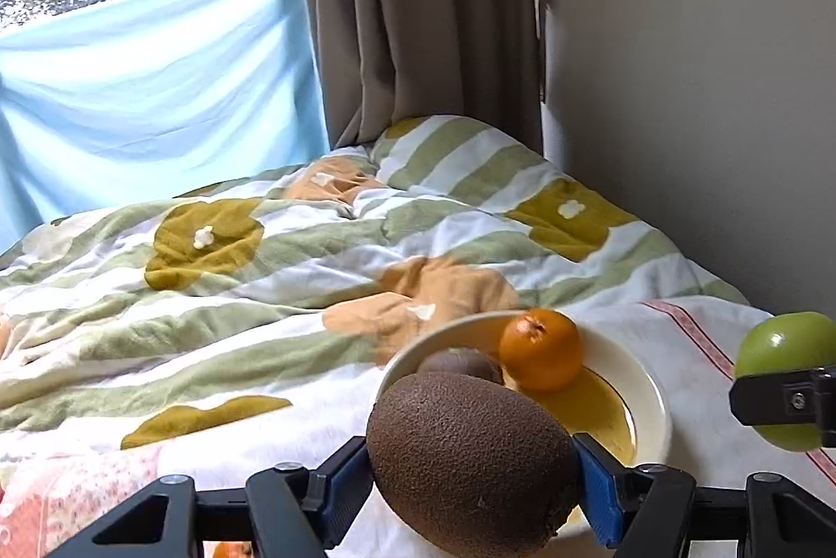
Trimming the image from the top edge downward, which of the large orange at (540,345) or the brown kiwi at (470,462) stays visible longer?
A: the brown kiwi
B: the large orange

A

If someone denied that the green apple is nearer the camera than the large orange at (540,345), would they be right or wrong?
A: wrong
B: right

A

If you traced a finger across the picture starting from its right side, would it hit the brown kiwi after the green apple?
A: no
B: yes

B

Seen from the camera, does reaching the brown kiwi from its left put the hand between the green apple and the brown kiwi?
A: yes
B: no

B

